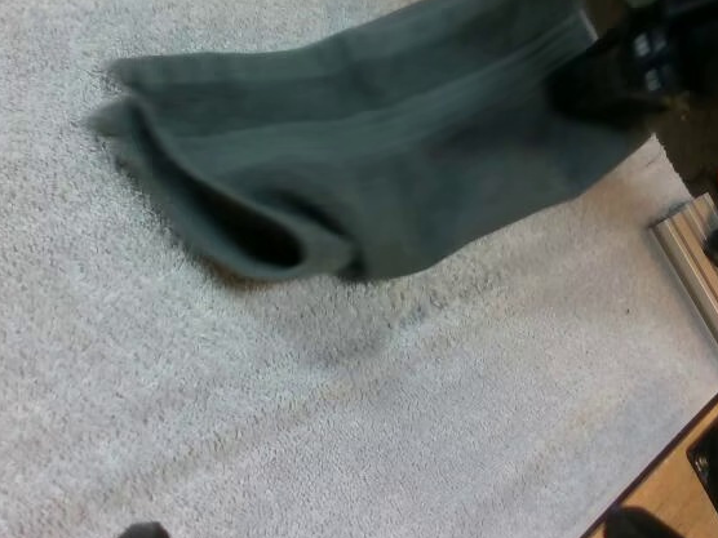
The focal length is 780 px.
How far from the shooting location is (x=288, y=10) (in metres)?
0.409

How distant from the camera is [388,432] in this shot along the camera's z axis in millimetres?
356

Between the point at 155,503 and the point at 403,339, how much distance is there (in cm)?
14.4

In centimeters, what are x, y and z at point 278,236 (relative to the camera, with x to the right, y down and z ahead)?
(-3.5, -1.4, 34.4)

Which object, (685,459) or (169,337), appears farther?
(685,459)

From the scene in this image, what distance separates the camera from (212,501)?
299mm

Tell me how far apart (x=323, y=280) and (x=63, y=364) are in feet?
0.408

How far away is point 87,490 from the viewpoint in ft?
0.902

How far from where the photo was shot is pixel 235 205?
334 millimetres

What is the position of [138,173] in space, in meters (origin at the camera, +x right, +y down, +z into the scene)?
(-0.091, -0.040, 0.326)

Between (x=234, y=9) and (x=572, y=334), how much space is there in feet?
0.845

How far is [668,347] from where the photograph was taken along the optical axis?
505 mm

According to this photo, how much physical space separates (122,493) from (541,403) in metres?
0.229

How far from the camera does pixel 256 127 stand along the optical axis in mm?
364

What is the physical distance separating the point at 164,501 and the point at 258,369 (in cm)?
6.6

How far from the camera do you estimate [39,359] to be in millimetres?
280

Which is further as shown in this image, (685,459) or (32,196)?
(685,459)

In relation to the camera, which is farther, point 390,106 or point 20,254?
point 390,106

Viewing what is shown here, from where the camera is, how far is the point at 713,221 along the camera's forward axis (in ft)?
1.831

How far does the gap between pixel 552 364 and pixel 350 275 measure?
136 millimetres

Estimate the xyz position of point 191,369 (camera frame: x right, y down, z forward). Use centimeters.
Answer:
(-6.6, 4.0, 31.2)
